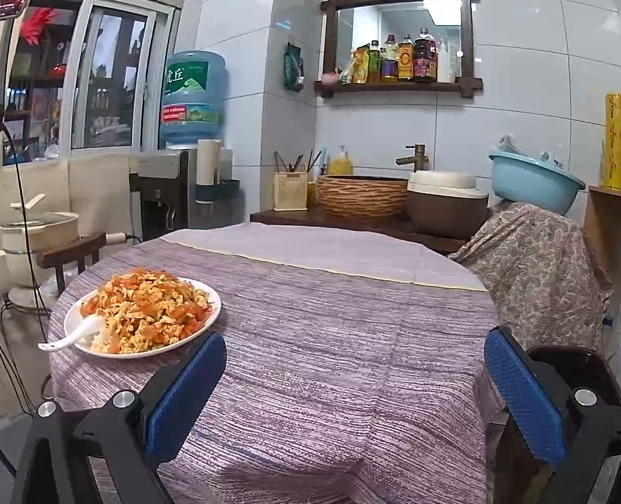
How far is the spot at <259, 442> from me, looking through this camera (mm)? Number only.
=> 218
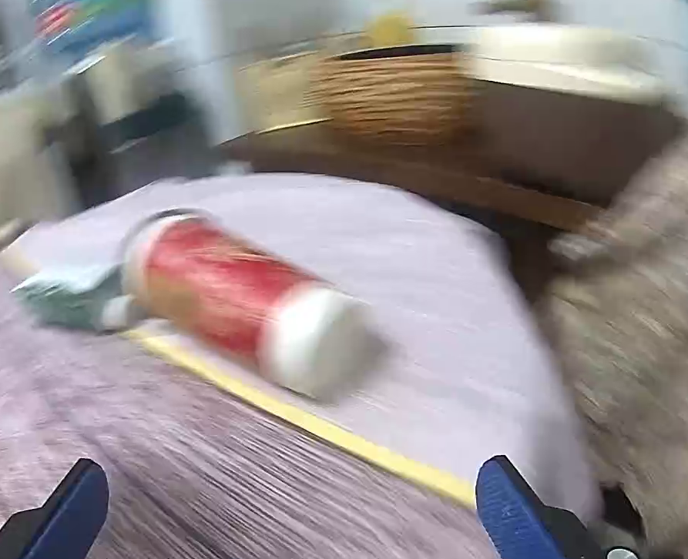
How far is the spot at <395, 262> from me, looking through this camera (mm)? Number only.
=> 391
